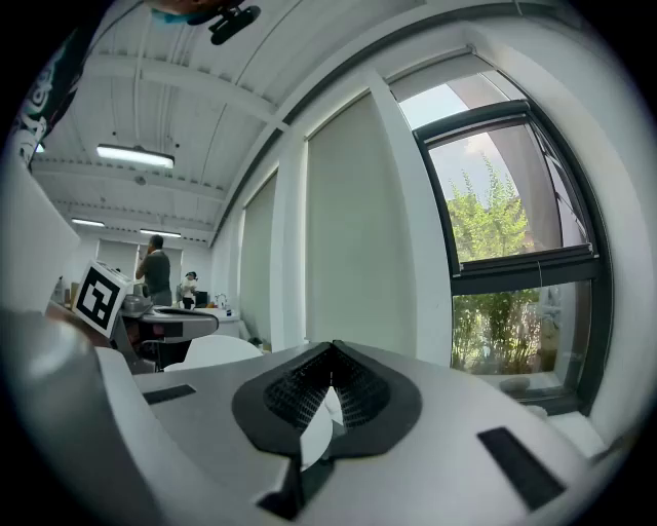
Is point (268,163) further away from the camera than point (226,212)? Write 1 for yes and 0 for no. -> 0
Is point (277,345) further away from the camera than point (258,188)? Write 1 for yes and 0 for no. -> 0
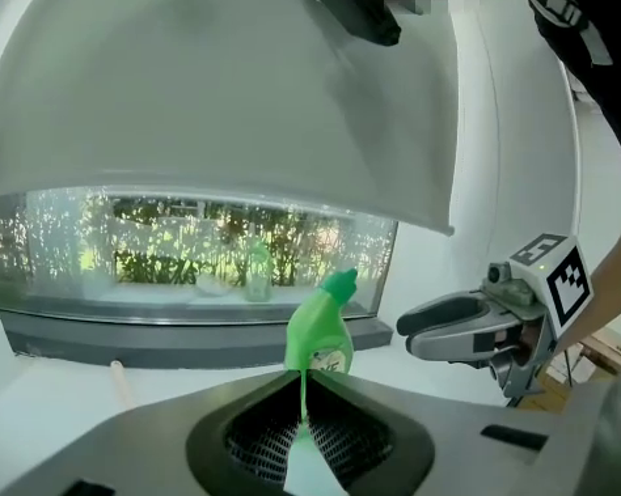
Is point (173,419) further away from the camera than point (321,446)? Write 1 for yes and 0 for no. -> 0
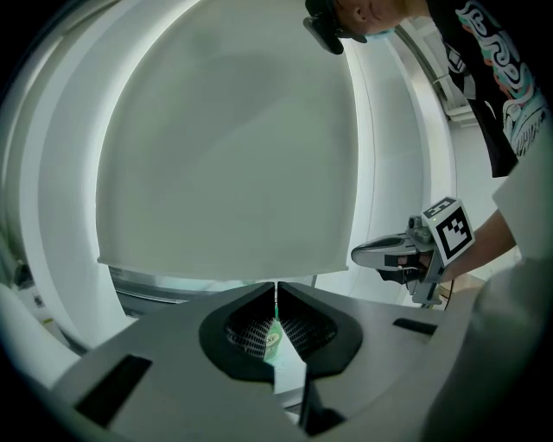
Is point (205,110) further away from the camera than point (227,306)? Write 1 for yes and 0 for no. -> 1
